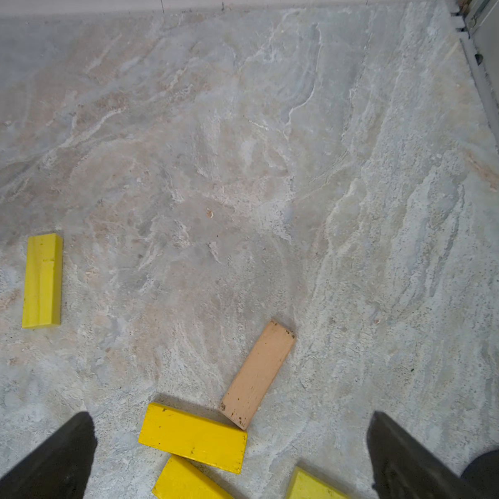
distance left right from fingers to the yellow block near (176, 432)? Round it. -> left 4cm
how far in front of the tool tip is the yellow block near (176, 432), along the approach
Round it. -> around 9cm
What is the up/down distance the TCP must travel in the tool frame to align with the yellow block near (176, 432)? Round it. -> down 14cm
